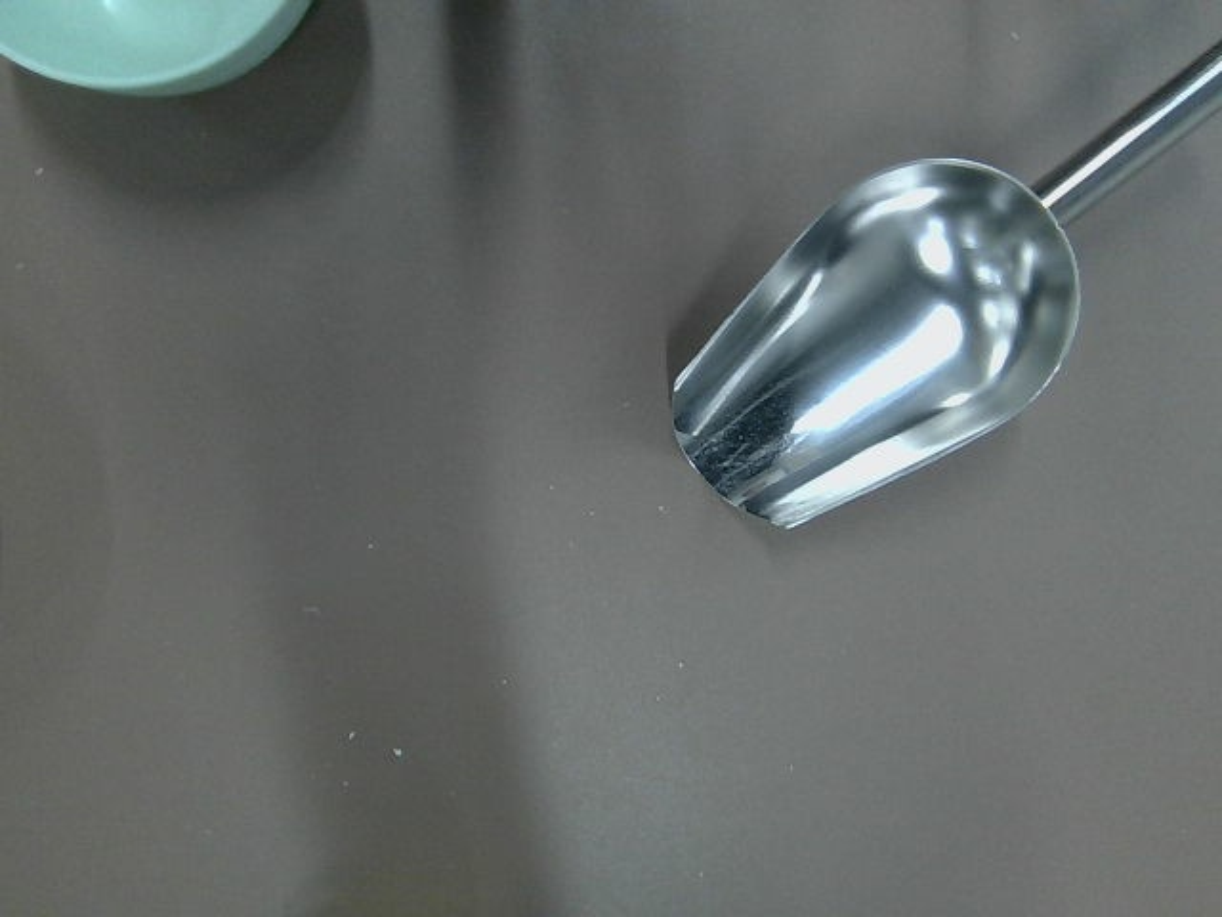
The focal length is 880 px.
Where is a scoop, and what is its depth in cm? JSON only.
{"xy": [881, 346], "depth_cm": 32.1}
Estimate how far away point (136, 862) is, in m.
0.353
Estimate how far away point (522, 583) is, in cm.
34.8
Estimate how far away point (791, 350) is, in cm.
32.2
